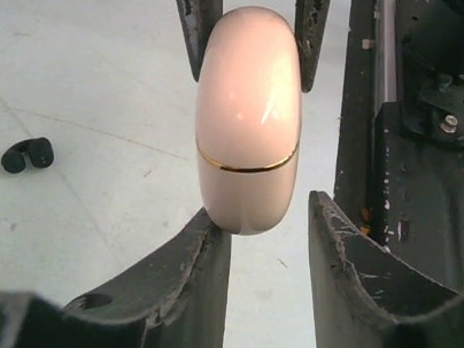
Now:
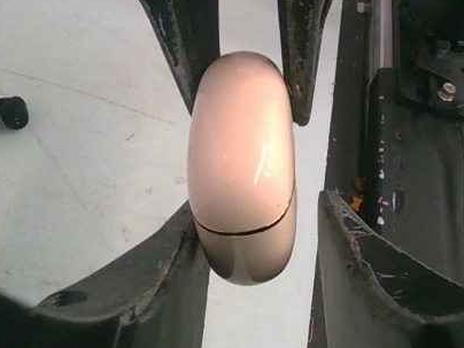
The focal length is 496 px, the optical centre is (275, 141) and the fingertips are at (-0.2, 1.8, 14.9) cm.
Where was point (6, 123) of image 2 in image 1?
[33, 162]
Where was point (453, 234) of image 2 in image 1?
[457, 263]
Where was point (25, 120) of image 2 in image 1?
[51, 159]
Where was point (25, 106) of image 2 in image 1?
[51, 146]
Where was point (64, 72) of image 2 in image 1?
[86, 114]
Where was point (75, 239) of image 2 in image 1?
[96, 271]
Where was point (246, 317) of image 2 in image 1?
[258, 344]
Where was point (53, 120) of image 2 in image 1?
[76, 158]
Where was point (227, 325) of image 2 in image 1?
out of view
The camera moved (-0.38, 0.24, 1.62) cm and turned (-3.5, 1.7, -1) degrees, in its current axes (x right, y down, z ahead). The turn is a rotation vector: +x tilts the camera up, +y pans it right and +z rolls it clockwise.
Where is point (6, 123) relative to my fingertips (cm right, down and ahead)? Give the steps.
In image 1: (33, 162)
Lens distortion: small
Without the rotation = (33, 162) rotated by (3.5, -1.7, 1) degrees = (15, 127)
Disparity in x = 15 - 6 = 9 px, too small to triangulate
Depth by eye: about 25.1 cm
Right of the camera: about -13.8 cm
Down from the camera: about -0.9 cm
Offset = (right, down, depth) - fingertips = (-13.8, -0.9, 25.1) - (-0.2, 1.8, 14.9) = (-13.6, -2.7, 10.2) cm
Would the fingertips close on that exact spot? no
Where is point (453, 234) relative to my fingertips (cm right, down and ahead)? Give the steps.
In image 1: (457, 263)
Lens distortion: small, but the point shifts too little to triangulate reliably
Depth by eye: about 29.1 cm
Right of the camera = (x - centre x) * depth / focal length = (453 - 275) * 29.1 / 496 = 10.4 cm
Down from the camera = (y - centre y) * depth / focal length = (234 - 141) * 29.1 / 496 = 5.5 cm
Offset = (right, down, depth) - fingertips = (10.4, 5.5, 29.1) - (-0.2, 1.8, 14.9) = (10.6, 3.7, 14.2) cm
Would the fingertips close on that exact spot? no
